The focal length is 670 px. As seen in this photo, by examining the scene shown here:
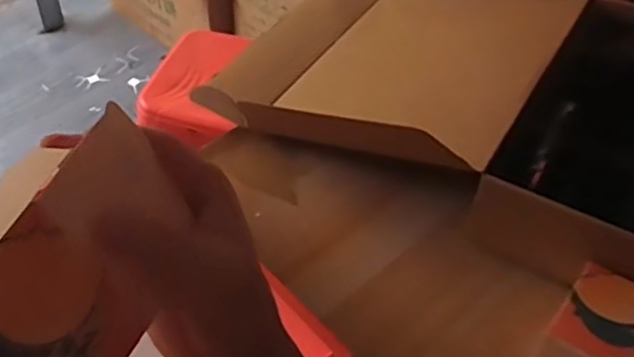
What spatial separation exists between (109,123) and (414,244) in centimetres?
44.5

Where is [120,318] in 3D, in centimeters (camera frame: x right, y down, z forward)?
(-8.8, 6.2, 29.1)

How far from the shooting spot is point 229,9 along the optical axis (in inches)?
71.61

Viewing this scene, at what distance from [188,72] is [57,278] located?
3.489 feet

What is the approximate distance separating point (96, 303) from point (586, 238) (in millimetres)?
454

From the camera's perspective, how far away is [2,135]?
1.799 meters

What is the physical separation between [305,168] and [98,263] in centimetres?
46.2

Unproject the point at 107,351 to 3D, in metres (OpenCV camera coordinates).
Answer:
(-0.092, 0.076, 0.287)

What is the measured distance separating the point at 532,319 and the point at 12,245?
48.6 cm

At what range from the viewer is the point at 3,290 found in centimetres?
24.7

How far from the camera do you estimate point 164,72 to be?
1.274 m

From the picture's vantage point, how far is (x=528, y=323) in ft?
2.051

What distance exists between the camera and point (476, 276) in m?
0.670

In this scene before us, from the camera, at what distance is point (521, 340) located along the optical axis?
618mm

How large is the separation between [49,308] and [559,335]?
432 mm

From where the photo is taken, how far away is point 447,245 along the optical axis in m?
0.679

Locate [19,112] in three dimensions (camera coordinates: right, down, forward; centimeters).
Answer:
(-88.4, -19.2, 185.3)

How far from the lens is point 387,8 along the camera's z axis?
94.1cm
